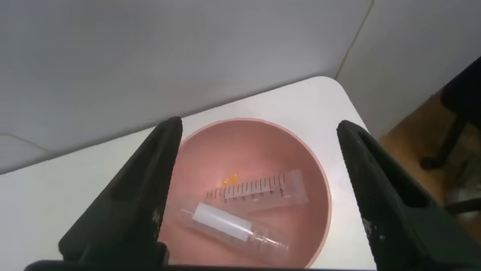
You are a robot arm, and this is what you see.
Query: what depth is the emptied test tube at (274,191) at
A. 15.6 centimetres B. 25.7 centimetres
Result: B. 25.7 centimetres
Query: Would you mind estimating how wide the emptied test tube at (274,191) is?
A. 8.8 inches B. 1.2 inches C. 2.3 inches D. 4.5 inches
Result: B. 1.2 inches
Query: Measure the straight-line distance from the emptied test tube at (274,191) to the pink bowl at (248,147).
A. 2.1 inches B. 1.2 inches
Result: A. 2.1 inches
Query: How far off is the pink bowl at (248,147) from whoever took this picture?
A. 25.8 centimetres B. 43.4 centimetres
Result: A. 25.8 centimetres
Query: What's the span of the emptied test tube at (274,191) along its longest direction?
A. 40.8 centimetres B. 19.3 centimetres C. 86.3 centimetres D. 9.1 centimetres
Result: D. 9.1 centimetres
